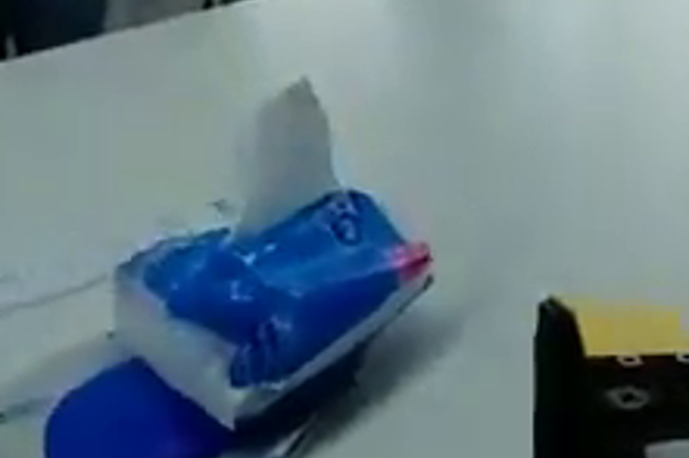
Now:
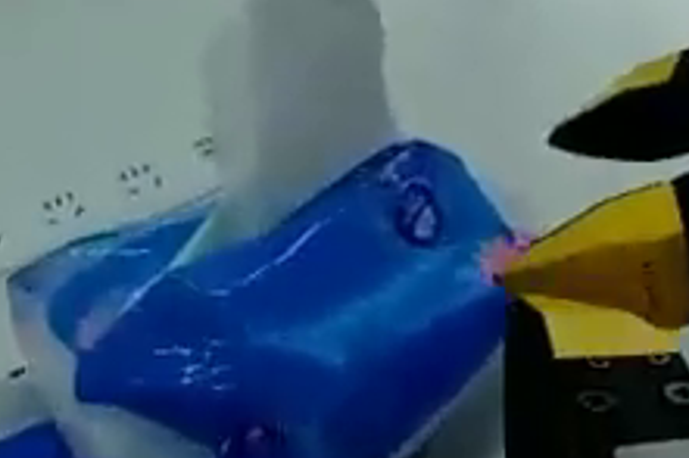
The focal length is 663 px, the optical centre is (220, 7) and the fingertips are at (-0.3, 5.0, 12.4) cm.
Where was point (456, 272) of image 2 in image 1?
[368, 256]
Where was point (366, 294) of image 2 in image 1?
[315, 260]
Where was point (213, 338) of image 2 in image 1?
[244, 277]
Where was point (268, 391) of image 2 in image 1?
[269, 304]
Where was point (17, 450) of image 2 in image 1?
[116, 374]
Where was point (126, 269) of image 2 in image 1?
[198, 249]
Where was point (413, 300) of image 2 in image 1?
[343, 266]
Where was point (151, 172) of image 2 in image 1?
[179, 222]
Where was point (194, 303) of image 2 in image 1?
[234, 262]
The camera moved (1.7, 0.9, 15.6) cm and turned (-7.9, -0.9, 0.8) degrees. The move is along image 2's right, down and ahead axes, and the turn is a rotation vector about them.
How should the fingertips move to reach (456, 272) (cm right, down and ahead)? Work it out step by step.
Same point in image 1: (368, 256)
Lens distortion: noticeable, but triangulation still works here
With the camera's turn undone = (368, 256) rotated by (7.9, 0.9, -0.8) degrees = (375, 155)
Shift in y = 155 - 272 = -117 px
Pixels from centre = 155 - 7 = 148 px
Depth = (focal length * move down - pixels from centre * move ahead) / shift = (663 * 0.9 - 148 * 15.6) / (-117) = (596.7 - 2308.8) / (-117) = -1712.1 / (-117) = 14.6 cm
Right of the camera: about 5.8 cm
Down from the camera: about 6.5 cm
From the fingertips = (right, down, depth) - fingertips = (5.8, 6.5, 14.6) - (-0.3, 5.0, 12.4) = (6.1, 1.5, 2.2) cm
Would closing now pinch that exact spot? no
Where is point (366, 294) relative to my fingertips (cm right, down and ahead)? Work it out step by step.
Same point in image 1: (315, 260)
Lens distortion: noticeable, but triangulation still works here
With the camera's turn undone = (315, 260) rotated by (7.9, 0.9, -0.8) degrees = (324, 159)
Shift in y = 159 - 294 = -135 px
Pixels from centre = 159 - 7 = 152 px
Depth = (focal length * move down - pixels from centre * move ahead) / shift = (663 * 0.9 - 152 * 15.6) / (-135) = (596.7 - 2371.2) / (-135) = -1774.5 / (-135) = 13.1 cm
Right of the camera: about 3.1 cm
Down from the camera: about 6.2 cm
From the fingertips = (right, down, depth) - fingertips = (3.1, 6.2, 13.1) - (-0.3, 5.0, 12.4) = (3.4, 1.2, 0.7) cm
Would closing now pinch that exact spot? maybe
